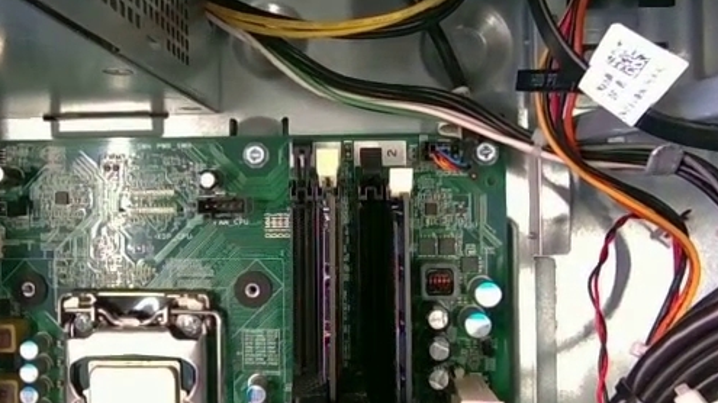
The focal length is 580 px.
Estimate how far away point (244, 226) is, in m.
0.185
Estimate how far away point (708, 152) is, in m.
0.192
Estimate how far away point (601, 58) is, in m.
0.102
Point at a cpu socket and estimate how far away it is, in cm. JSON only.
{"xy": [144, 351], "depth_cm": 18.1}
